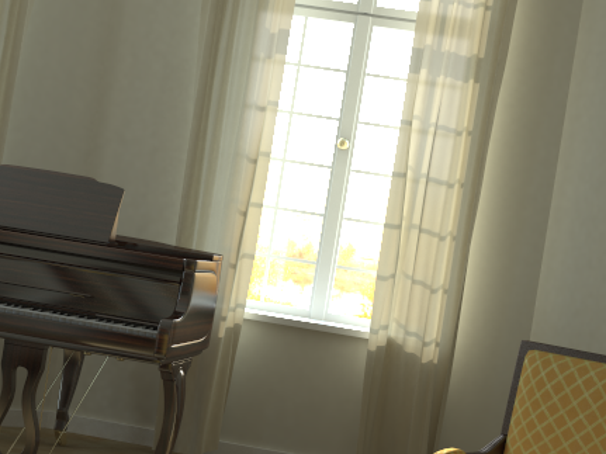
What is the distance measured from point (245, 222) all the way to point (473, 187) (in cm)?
128

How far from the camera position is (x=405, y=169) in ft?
22.6

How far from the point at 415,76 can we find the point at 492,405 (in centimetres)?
189

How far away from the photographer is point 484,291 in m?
6.97

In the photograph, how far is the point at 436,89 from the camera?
6.88 m

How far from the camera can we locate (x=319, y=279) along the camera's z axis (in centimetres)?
741

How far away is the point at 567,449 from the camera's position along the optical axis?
396cm

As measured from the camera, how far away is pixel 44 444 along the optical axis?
681 cm

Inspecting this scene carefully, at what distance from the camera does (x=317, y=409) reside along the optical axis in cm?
710

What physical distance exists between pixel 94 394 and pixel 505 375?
238 centimetres

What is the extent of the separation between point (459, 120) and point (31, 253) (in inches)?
102

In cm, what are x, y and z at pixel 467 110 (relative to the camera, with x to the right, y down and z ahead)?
(91, -65, 687)

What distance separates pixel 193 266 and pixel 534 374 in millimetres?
1703

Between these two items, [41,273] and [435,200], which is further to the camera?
[435,200]

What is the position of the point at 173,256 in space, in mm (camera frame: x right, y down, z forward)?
(-561, 129, 5466)

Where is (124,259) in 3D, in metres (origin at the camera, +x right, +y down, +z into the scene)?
(-0.75, 0.14, 5.29)

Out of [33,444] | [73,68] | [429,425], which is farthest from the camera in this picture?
[73,68]

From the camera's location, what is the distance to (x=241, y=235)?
6.93 meters

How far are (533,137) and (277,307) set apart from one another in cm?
182

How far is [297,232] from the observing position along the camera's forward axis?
7.48 m

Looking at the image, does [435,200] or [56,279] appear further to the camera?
[435,200]

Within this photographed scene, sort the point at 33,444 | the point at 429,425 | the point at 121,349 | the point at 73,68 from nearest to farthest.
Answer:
the point at 121,349 → the point at 33,444 → the point at 429,425 → the point at 73,68
